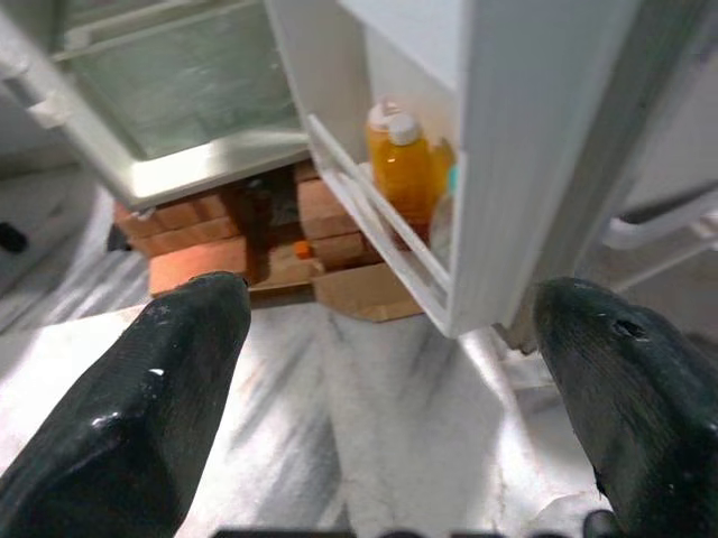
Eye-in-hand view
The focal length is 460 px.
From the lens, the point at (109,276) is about 1006 mm away.
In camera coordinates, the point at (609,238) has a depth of 469 mm.
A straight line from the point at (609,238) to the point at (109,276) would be 988 mm long.
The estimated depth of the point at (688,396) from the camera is 59 mm.
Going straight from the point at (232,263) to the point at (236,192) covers 145 mm.
